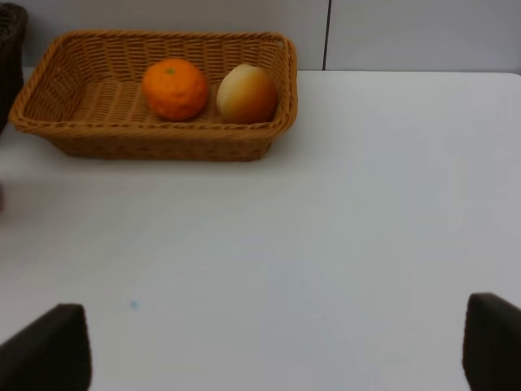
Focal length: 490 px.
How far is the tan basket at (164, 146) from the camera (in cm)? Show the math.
True span ≈ 30.1 cm
Edge pixels: (20, 93), (297, 97)
Span in pixels = sqrt((297 - 20)^2 + (97 - 93)^2) = 277 px
Depth = focal length * true span / span in pixels = 490 * 30.1 / 277 = 53.2 cm
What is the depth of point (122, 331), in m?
0.413
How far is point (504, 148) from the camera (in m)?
0.570
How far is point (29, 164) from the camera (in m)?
0.558
